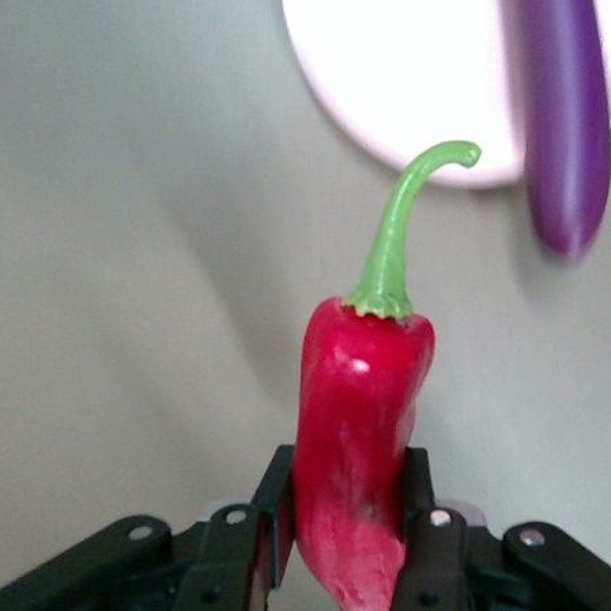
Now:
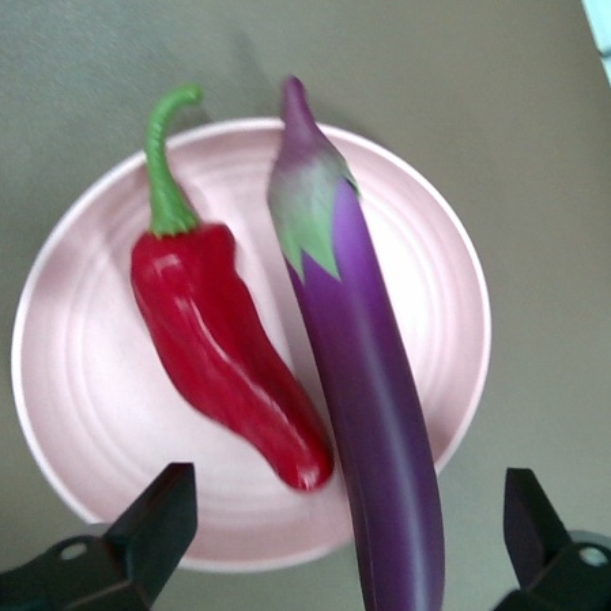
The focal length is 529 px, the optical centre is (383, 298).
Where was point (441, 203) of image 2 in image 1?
out of view
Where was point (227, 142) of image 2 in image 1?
out of view
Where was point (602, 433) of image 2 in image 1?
out of view
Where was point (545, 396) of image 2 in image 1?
out of view
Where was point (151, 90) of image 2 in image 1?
out of view
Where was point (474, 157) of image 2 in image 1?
out of view
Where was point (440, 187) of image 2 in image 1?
out of view
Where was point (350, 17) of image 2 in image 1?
out of view
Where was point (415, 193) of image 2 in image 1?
out of view
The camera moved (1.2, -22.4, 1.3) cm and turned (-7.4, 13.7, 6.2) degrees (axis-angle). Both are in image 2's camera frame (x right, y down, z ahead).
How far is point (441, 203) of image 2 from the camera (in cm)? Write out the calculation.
In image 1: out of view, so can't triangulate
Depth ≈ 23.2 cm
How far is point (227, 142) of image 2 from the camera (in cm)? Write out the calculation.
In image 1: out of view, so can't triangulate
Depth ≈ 20.3 cm
